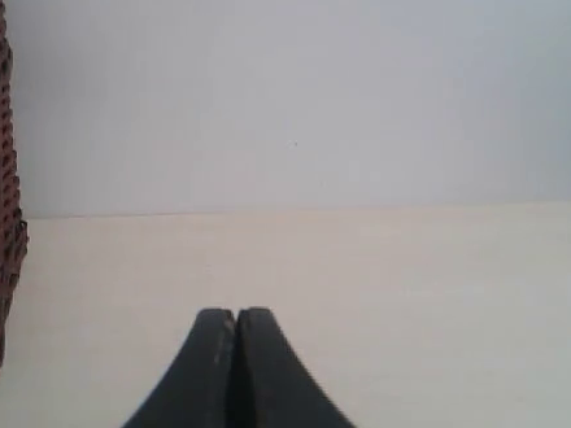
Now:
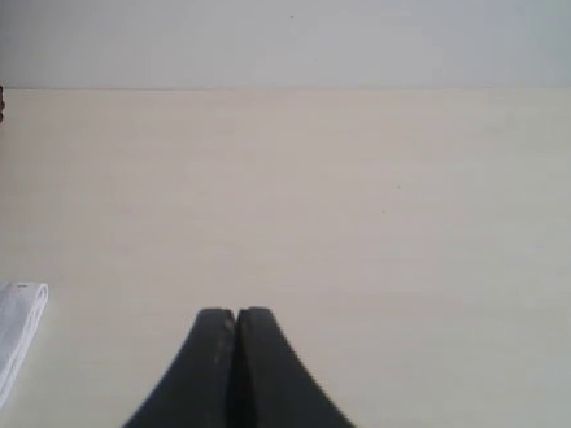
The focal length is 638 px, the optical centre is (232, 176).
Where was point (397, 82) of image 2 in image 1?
[404, 199]
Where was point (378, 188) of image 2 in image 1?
[390, 315]
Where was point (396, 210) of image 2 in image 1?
[409, 340]
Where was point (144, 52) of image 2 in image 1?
[161, 180]
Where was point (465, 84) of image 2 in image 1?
[470, 199]
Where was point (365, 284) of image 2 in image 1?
[382, 424]
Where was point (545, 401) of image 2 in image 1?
out of view
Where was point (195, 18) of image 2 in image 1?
[208, 148]
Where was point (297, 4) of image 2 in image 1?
[304, 132]
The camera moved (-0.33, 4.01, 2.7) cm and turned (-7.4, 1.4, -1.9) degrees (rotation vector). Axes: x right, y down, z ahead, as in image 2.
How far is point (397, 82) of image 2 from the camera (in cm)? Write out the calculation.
In image 1: (404, 199)
Lens distortion: small
Corrected for the turn = (404, 199) rotated by (7.4, -1.4, 1.9) degrees = (388, 122)
Disparity in y = 122 - 82 = 40 px
Pixels from centre = 122 - 176 = -54 px
Depth = (focal length * move down - pixels from centre * move ahead) / disparity = (638 * 4.01 - (-54) * 2.7) / 40 = (2558.38 - (-145.8)) / 40 = 2704.18 / 40 = 67.6 cm
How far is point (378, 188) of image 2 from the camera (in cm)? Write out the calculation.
In image 1: (390, 315)
Lens distortion: small
Corrected for the turn = (390, 315) rotated by (7.4, -1.4, 1.9) degrees = (367, 235)
Disparity in y = 235 - 188 = 47 px
Pixels from centre = 235 - 176 = 59 px
Depth = (focal length * move down - pixels from centre * move ahead) / disparity = (638 * 4.01 - 59 * 2.7) / 47 = (2558.38 - 159.3) / 47 = 2399.08 / 47 = 51.0 cm
